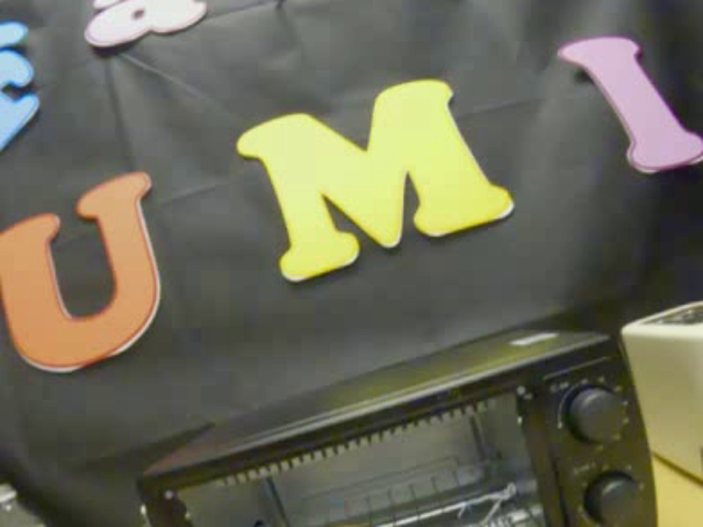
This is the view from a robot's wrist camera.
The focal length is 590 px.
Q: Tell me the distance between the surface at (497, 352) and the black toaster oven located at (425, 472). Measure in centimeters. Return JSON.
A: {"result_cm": 19.0}
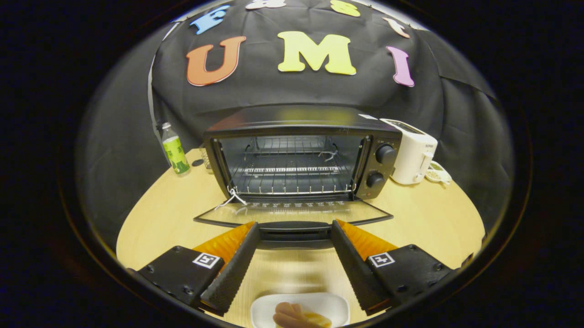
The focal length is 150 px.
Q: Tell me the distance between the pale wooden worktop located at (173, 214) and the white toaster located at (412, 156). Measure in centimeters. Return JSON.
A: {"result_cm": 62.5}
